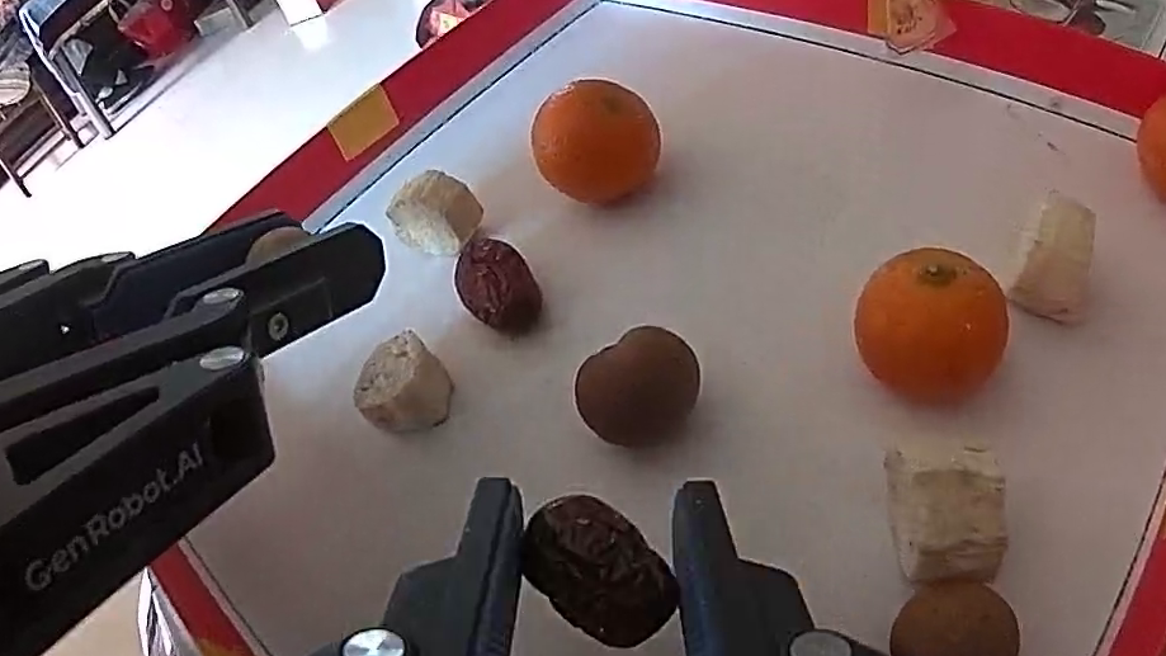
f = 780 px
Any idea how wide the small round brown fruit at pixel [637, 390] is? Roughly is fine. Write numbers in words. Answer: three centimetres
